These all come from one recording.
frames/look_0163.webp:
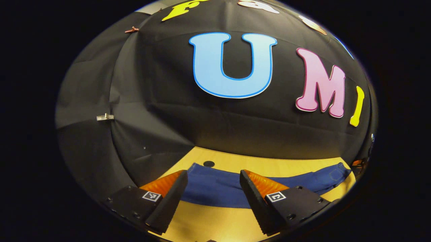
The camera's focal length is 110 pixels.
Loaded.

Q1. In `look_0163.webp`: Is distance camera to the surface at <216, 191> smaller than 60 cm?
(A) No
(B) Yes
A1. B

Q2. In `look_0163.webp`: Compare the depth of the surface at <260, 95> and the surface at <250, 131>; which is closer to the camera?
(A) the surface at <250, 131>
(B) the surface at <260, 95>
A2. B

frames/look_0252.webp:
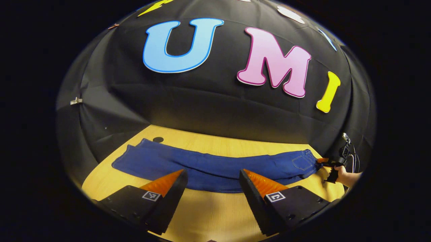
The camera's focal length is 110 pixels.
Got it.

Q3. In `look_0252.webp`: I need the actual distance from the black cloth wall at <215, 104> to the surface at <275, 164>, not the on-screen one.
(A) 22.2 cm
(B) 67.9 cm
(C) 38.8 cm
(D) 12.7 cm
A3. C

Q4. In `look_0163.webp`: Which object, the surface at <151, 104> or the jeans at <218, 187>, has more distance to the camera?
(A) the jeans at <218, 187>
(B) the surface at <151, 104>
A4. B

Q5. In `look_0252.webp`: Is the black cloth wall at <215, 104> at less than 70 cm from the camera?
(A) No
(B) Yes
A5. B

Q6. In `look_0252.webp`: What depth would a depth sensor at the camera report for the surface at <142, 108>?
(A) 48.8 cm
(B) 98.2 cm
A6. A

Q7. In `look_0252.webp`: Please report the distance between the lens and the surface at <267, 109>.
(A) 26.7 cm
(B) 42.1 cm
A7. B

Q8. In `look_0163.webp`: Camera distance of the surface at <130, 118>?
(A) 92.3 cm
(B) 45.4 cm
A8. B

